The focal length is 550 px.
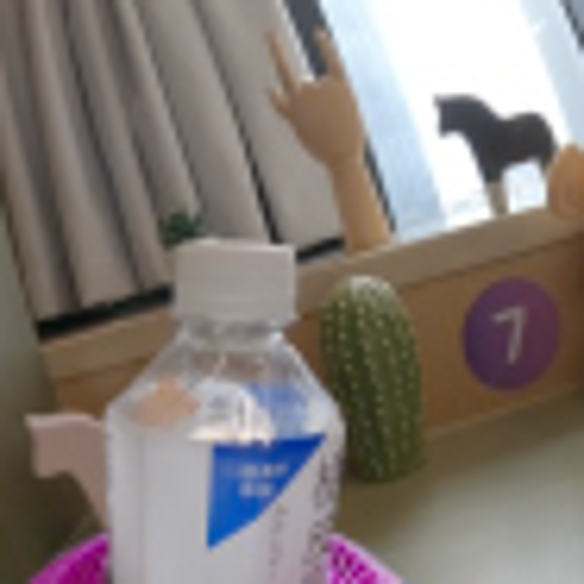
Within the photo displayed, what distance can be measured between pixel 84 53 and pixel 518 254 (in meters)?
0.722

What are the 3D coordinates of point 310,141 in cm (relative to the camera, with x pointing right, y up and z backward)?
(2.6, 17.9, -63.9)

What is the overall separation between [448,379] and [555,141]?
30.8 cm

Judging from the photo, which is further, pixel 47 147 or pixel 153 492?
pixel 47 147

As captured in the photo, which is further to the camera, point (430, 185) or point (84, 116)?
point (430, 185)

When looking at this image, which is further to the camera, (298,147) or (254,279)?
(298,147)

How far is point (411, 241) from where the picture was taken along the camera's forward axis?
0.544 m

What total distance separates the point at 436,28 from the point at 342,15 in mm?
218

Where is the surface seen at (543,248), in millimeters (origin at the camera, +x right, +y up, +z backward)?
(268, 48, -538)

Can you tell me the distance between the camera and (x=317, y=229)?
850 millimetres

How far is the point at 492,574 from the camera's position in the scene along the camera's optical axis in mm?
304

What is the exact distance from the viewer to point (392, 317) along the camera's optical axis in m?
0.472

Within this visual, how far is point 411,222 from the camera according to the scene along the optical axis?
1135 mm

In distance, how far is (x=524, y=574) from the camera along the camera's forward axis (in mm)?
293

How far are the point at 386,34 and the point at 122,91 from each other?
61.8 centimetres

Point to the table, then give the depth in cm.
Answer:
(543, 555), 30.3 cm

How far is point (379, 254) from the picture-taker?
544mm

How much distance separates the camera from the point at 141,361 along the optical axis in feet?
1.859
